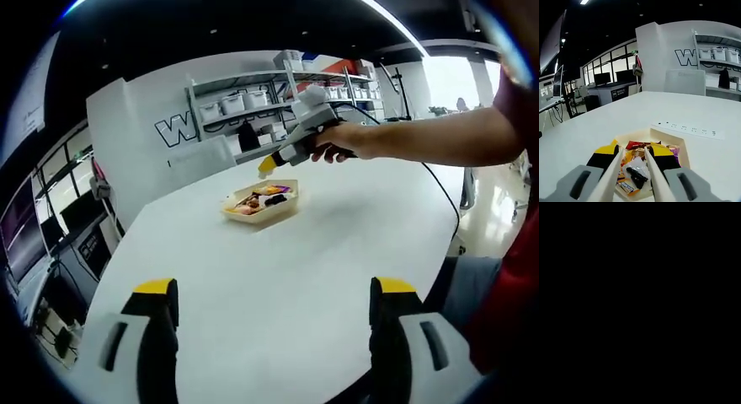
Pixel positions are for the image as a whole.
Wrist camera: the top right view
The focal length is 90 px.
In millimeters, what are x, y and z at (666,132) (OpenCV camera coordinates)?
(95, 109, 303)

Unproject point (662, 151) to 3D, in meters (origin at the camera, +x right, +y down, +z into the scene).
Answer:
(0.025, 0.053, 0.084)

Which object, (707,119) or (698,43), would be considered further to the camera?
(698,43)

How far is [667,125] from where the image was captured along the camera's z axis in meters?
0.344

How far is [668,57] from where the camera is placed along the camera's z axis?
223.3 cm

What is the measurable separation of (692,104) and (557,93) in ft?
3.253

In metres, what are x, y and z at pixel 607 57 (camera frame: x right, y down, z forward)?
(-1.576, -2.213, 4.010)

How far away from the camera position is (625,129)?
350 mm

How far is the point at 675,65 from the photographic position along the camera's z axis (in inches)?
87.13

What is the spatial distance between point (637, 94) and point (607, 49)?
3.954m

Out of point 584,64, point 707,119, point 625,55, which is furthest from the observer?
point 584,64

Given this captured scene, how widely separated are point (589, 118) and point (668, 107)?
0.468 meters

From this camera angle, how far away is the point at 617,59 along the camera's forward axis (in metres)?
3.776

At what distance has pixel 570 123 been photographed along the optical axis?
1.330ft

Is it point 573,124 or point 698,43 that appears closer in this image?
point 573,124

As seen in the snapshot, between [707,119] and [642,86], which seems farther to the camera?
[642,86]

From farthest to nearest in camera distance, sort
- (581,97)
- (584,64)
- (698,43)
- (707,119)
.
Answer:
1. (584,64)
2. (581,97)
3. (698,43)
4. (707,119)

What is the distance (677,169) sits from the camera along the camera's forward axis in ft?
0.172

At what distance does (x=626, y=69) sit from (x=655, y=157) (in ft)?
12.780

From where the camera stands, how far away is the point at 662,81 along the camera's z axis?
2.420 meters

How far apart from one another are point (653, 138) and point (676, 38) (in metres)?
2.684

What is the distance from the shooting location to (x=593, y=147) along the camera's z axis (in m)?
0.243

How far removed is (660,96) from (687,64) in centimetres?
188.9
